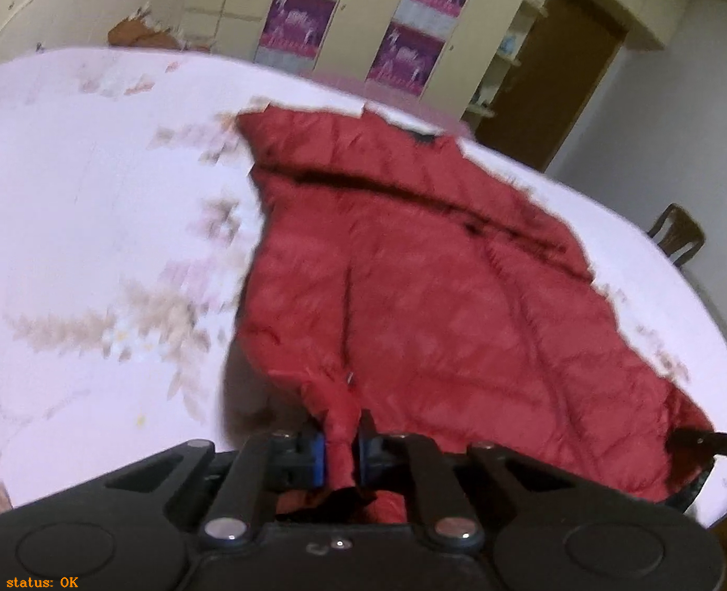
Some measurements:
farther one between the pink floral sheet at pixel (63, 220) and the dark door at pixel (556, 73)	dark door
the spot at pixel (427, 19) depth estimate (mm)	2002
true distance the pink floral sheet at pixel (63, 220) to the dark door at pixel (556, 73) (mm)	3500
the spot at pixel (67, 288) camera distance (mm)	184
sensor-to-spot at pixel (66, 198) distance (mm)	234
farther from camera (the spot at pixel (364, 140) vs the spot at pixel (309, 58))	spot at pixel (309, 58)
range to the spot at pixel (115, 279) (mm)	204
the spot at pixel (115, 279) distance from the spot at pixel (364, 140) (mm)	329
